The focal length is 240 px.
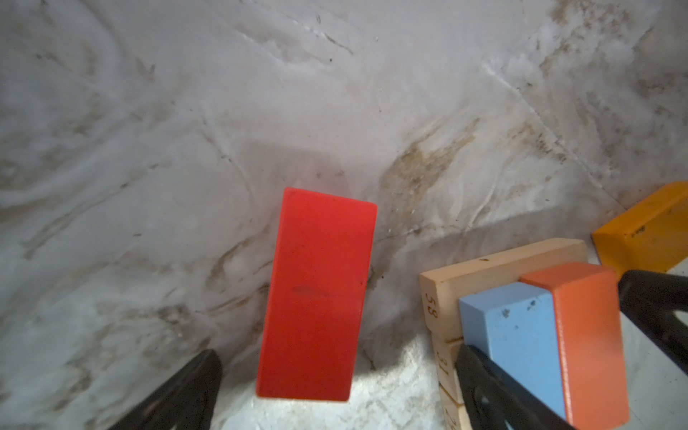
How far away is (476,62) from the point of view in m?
0.11

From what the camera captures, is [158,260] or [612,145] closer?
[158,260]

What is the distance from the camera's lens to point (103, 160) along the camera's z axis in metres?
0.09

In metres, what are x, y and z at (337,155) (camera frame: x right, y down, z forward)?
(-0.002, -0.027, 0.104)

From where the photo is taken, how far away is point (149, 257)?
93mm

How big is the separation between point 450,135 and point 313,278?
0.285 ft

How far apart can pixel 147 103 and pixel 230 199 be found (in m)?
0.04

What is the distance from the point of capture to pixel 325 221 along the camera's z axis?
0.08 meters

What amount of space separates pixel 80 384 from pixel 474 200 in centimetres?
17.6

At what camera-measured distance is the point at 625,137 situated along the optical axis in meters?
0.13

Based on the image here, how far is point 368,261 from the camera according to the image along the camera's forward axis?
0.275 feet

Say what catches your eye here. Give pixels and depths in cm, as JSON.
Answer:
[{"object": "light blue block", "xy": [517, 335], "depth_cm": 8.6}, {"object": "red block", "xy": [316, 297], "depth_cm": 8.1}, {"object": "orange-red block", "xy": [588, 335], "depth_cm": 9.1}]

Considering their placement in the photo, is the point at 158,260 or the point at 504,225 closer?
the point at 158,260

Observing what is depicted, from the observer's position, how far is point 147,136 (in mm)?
92

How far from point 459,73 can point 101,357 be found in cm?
18.3

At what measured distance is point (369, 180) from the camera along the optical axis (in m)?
0.11

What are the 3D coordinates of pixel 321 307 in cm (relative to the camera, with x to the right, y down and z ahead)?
(-0.7, 2.6, 8.2)
